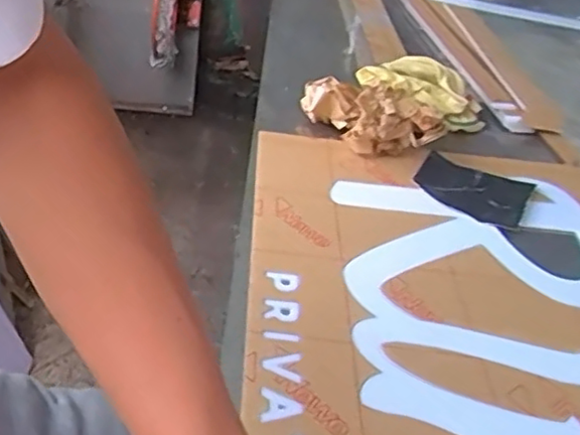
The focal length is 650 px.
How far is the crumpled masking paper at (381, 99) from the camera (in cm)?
81.6
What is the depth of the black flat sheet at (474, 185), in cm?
71.0
